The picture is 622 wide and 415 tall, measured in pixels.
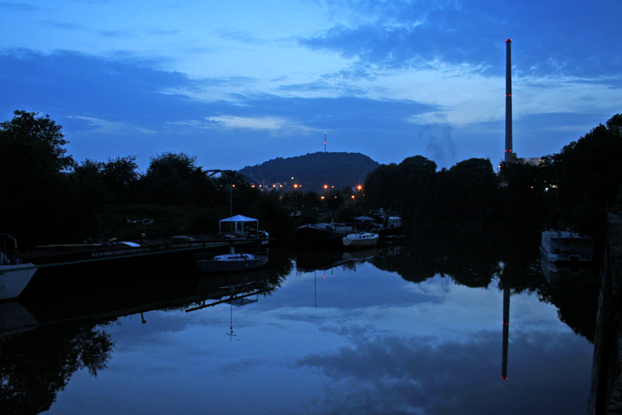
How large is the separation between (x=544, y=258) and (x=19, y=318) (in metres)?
28.1

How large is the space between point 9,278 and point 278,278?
38.9 ft

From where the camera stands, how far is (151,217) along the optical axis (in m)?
40.0

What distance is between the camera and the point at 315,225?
40.0 meters

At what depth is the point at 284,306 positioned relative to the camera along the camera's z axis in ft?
58.2

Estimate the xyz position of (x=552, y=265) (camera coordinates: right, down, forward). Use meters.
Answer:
(13.18, 3.16, 25.62)

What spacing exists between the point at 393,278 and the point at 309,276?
4.45 meters

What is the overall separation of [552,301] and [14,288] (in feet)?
68.3

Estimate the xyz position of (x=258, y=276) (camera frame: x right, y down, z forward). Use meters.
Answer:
(-2.74, 3.62, 24.19)

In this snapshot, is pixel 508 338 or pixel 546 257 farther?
pixel 546 257

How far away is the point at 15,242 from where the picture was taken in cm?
1933

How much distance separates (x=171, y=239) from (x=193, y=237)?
2109 millimetres

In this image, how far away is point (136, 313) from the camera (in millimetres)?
16641

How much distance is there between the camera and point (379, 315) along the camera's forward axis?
16181mm

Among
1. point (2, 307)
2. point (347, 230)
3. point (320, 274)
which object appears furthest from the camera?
point (347, 230)

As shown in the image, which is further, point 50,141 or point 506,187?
point 506,187

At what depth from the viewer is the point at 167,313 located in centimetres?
1665

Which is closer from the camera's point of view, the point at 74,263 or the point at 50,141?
the point at 74,263

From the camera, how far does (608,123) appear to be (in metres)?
31.4

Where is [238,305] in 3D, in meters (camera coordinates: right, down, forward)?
(-2.82, 3.79, 17.99)

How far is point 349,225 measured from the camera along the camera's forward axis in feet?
148

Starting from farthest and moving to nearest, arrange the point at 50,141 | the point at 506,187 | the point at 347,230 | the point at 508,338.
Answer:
the point at 506,187
the point at 347,230
the point at 50,141
the point at 508,338

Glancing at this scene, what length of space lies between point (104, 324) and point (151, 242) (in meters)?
12.3
